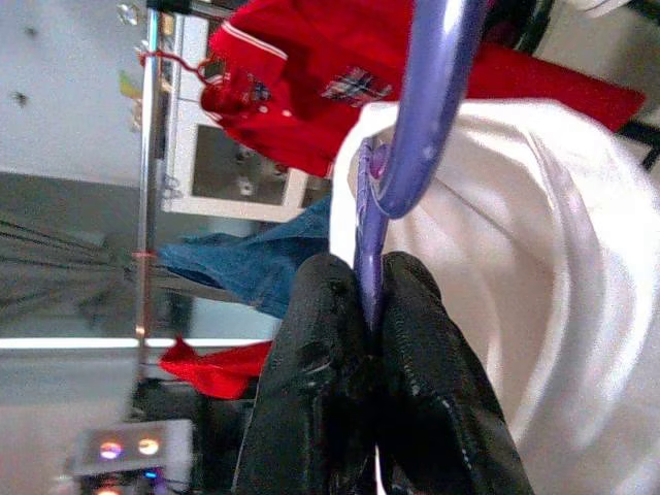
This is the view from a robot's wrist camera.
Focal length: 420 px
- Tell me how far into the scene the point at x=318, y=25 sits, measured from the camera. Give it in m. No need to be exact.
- 0.44 m, roughly.
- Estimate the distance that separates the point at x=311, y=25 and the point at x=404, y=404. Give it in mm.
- Roughly 455 mm in a straight line.
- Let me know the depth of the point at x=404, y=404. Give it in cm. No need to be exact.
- Approximately 6 cm.
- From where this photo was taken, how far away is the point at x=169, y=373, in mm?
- Roughly 871 mm.
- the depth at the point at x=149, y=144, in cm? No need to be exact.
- 60 cm from the camera.
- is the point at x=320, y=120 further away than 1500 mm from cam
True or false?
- False
